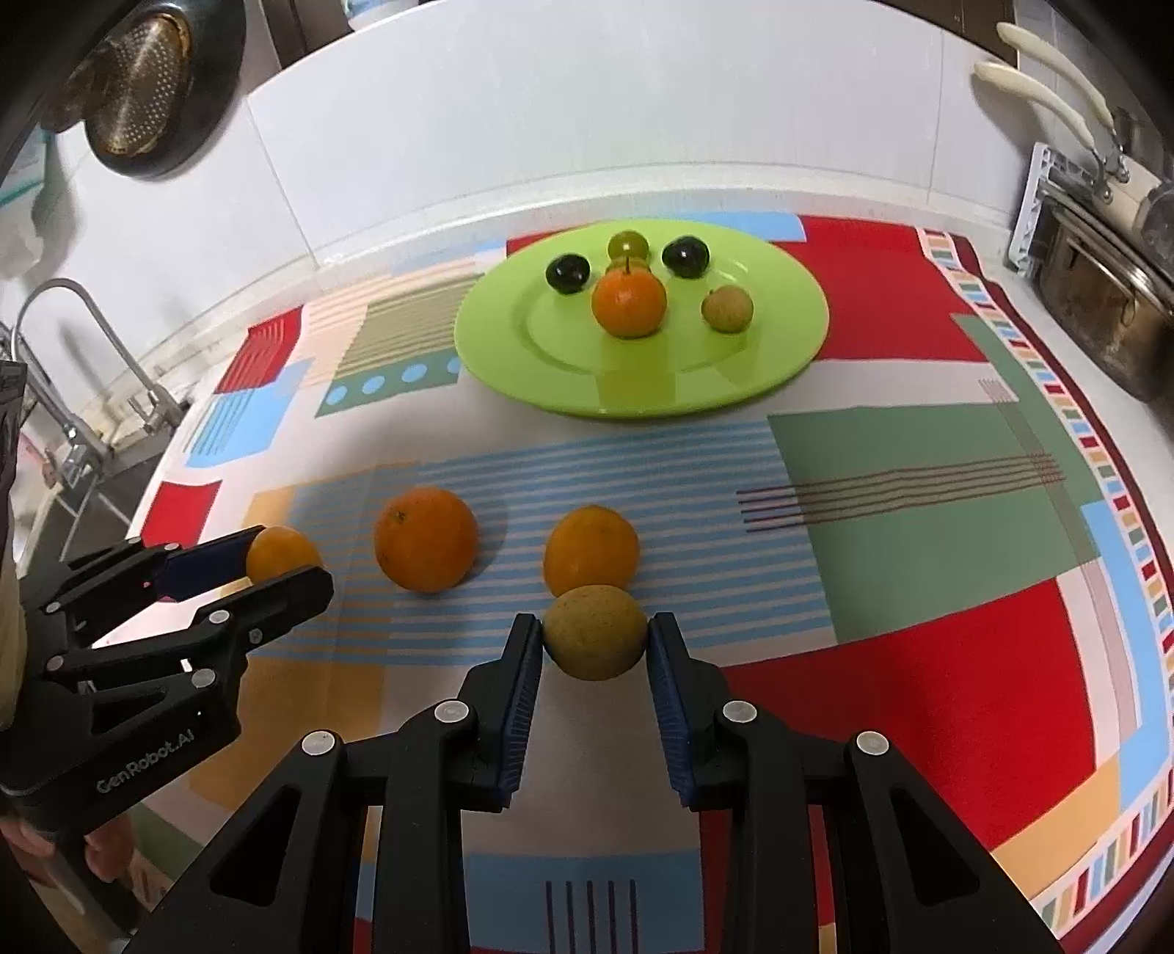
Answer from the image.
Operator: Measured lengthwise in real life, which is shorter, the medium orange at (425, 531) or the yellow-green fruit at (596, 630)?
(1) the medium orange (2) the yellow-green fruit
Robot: 2
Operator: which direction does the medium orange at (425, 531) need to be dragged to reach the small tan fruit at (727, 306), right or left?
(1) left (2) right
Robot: 2
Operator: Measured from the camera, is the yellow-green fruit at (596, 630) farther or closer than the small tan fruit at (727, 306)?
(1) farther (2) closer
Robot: 2
